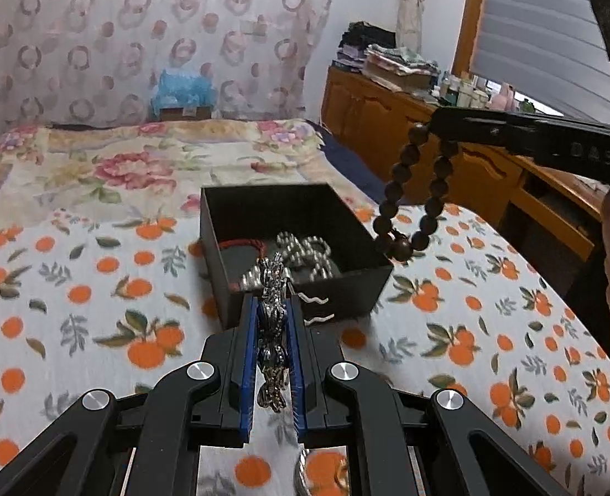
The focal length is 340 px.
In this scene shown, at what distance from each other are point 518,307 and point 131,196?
2.960 ft

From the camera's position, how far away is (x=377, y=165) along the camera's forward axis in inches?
74.79

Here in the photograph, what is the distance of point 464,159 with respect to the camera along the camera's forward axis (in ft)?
4.48

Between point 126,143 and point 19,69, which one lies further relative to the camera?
point 19,69

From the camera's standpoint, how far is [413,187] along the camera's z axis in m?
1.66

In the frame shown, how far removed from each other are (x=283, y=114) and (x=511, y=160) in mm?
1461

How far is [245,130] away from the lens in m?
1.35

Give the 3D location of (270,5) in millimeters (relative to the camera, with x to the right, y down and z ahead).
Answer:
(-179, -1462, 1674)

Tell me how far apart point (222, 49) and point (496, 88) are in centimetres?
165.5

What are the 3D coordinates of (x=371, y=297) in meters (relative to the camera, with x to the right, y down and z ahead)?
(0.054, 0.040, 0.271)

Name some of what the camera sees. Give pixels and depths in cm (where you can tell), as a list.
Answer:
- black box (361, 282): 25.0 cm
- red cord bracelet (228, 243)
- wooden sideboard (389, 127): 175.6 cm
- silver chain necklace (271, 331)

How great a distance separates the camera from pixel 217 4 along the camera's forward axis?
5.144 ft

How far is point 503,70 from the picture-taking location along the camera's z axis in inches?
58.41

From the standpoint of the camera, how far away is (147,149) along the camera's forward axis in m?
1.10

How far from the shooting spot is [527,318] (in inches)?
12.66

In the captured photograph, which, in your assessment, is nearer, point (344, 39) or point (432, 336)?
point (432, 336)

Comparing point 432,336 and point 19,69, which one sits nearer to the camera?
point 432,336

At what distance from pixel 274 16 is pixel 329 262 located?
2001 mm
